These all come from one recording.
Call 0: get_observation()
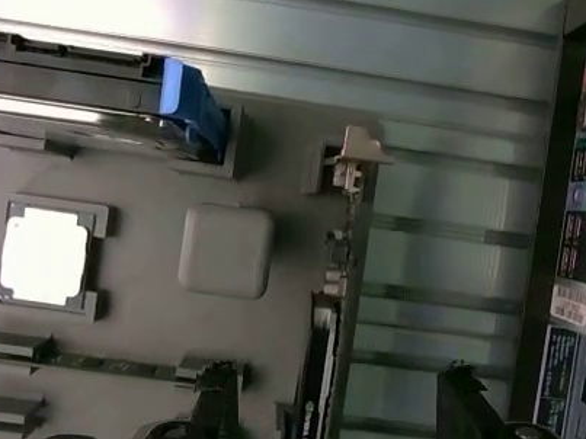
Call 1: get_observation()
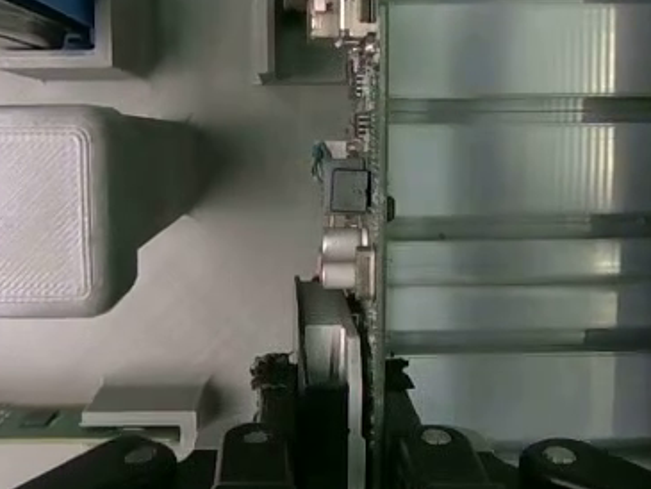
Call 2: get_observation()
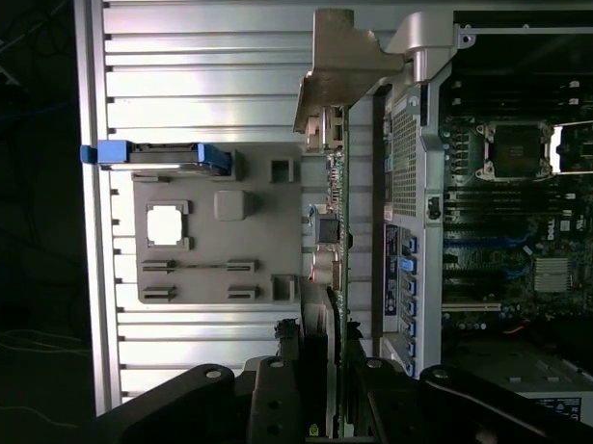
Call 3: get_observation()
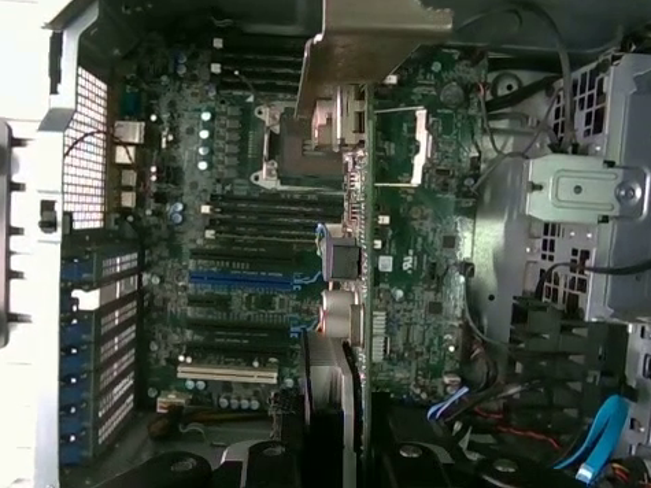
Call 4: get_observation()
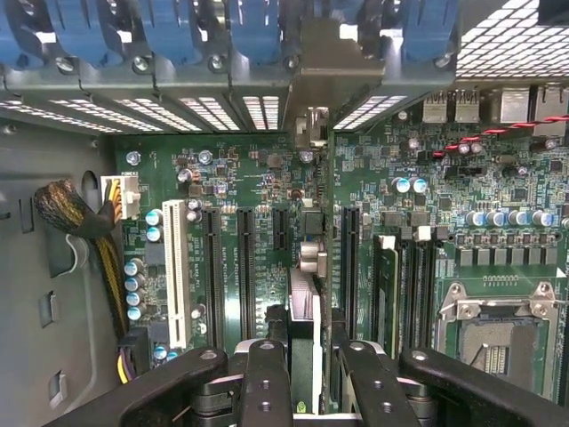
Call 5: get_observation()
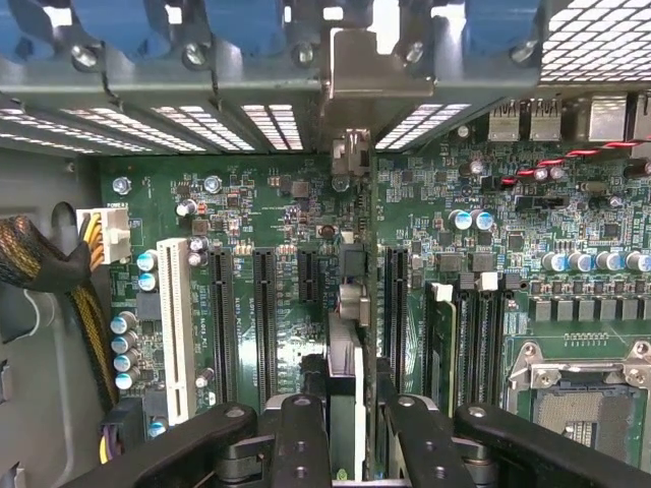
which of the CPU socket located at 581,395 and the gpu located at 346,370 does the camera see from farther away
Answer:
The CPU socket
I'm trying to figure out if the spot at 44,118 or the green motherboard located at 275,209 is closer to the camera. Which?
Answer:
The spot at 44,118
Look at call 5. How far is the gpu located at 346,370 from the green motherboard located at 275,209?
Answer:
Approximately 8.6 centimeters
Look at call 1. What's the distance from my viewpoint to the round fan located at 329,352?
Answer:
Approximately 13.7 centimeters
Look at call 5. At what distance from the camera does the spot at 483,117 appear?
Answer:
Approximately 17.2 centimeters
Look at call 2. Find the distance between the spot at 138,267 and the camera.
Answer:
Approximately 50.1 centimeters
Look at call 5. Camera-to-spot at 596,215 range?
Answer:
Approximately 18.9 centimeters
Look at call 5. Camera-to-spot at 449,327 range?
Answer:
Approximately 16.9 centimeters
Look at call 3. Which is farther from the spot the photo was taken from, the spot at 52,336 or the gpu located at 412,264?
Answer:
The gpu located at 412,264
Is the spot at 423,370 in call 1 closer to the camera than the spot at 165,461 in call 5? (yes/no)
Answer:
No
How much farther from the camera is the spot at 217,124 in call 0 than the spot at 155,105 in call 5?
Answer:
16.3 centimeters
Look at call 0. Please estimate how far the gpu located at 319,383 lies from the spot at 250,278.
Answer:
Approximately 8.9 centimeters
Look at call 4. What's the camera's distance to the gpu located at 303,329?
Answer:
Approximately 13.0 centimeters
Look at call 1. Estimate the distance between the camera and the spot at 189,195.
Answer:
Approximately 21.8 centimeters
